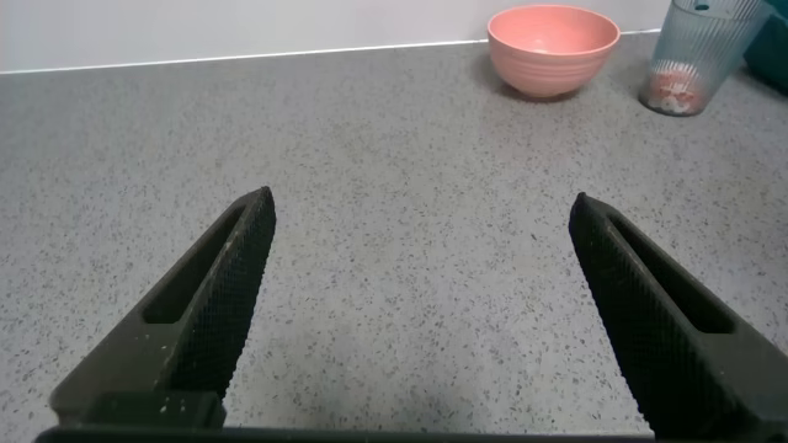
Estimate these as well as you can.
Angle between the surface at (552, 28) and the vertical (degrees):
36 deg
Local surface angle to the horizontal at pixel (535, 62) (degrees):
76 deg
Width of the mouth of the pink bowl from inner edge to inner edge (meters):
0.130 m
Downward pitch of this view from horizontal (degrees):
46 deg
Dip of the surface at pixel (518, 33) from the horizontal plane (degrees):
57 deg
